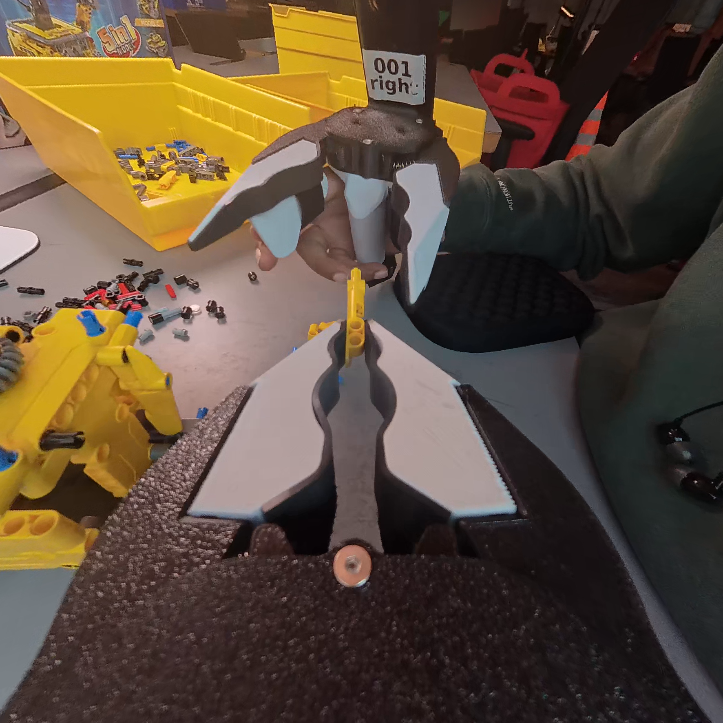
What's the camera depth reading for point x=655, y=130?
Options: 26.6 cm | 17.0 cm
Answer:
26.6 cm
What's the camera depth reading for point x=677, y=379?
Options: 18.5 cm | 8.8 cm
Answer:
18.5 cm
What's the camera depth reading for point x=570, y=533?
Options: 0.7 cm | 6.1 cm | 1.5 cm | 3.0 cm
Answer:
6.1 cm
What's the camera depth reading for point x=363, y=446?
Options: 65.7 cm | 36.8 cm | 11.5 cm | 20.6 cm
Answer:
20.6 cm
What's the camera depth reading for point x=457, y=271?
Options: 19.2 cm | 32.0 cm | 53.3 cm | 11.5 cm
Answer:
32.0 cm
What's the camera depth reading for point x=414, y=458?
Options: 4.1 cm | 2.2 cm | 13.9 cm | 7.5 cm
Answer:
7.5 cm
